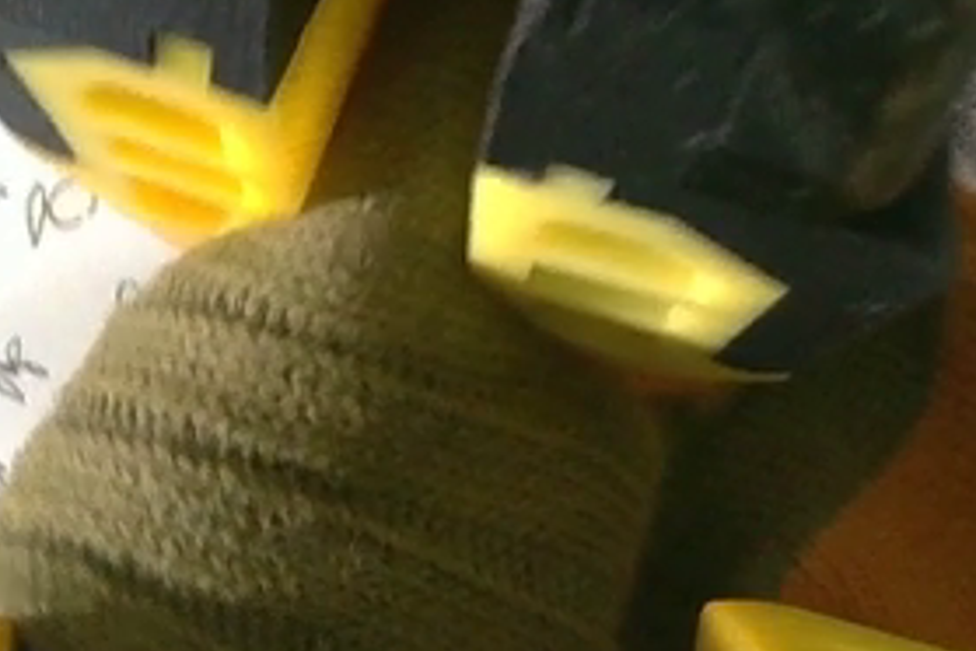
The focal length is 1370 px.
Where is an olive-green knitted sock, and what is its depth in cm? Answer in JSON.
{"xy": [313, 540], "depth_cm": 9.2}
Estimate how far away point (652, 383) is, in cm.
10.6
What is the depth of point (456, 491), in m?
0.094
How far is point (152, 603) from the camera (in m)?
0.091
